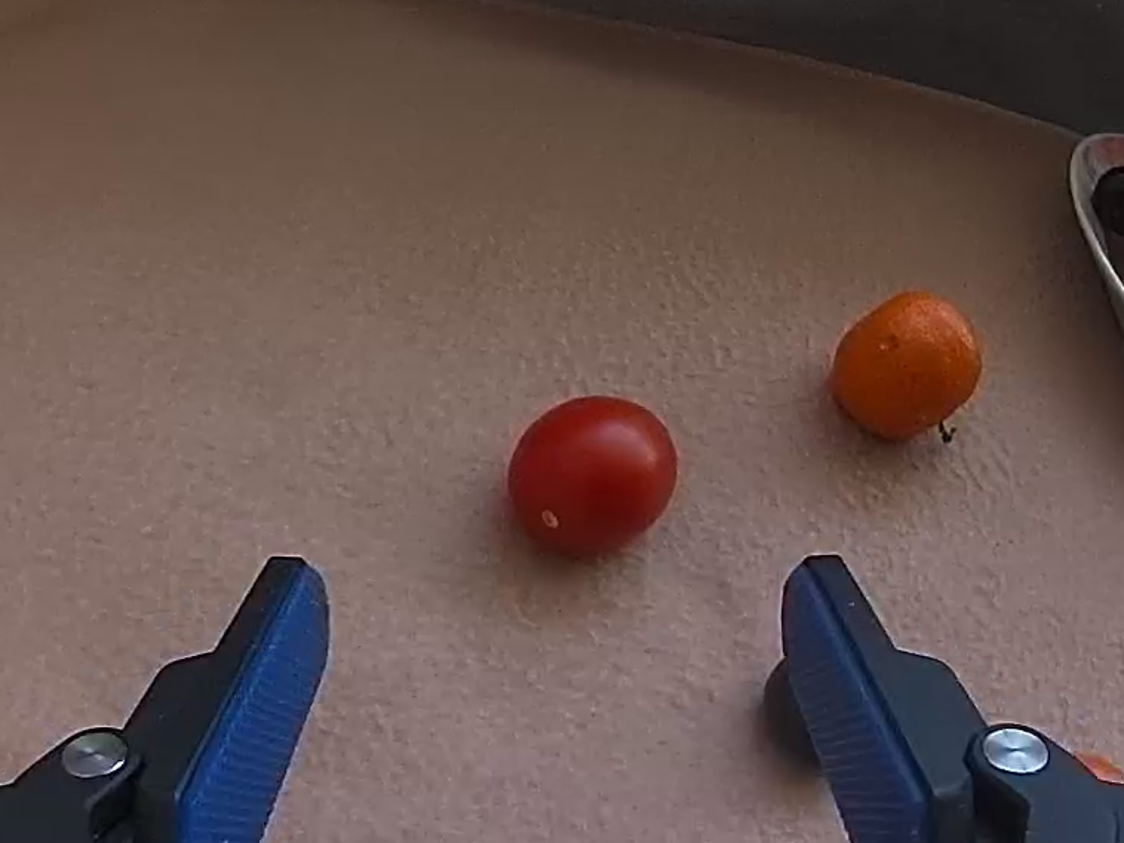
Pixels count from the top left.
[INFO] the red tomato at (x=595, y=459) - width: 3 cm
[INFO] more remote of the small dark fruit at (x=1123, y=198) and the red tomato at (x=595, y=459): the small dark fruit
[INFO] Euclidean distance the small dark fruit at (x=1123, y=198) to the red tomato at (x=595, y=459): 23 cm
